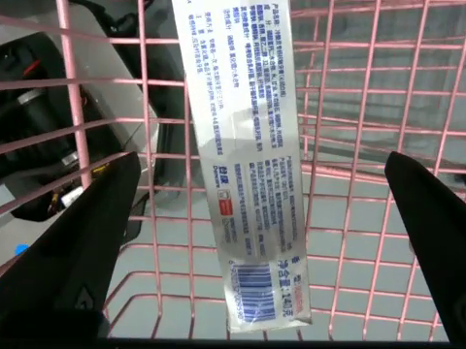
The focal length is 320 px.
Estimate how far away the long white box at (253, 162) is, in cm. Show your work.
True size ≈ 3.9 cm
Opposite edges: (202, 166), (299, 159)
Size in the image = √((299 − 202)² + (166 − 159)²) = 97 px
Depth = focal length × true size / size in the image = 320 × 3.9 / 97 = 12.9 cm
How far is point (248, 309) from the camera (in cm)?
15.0
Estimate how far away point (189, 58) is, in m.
0.116
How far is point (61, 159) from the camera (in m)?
0.650
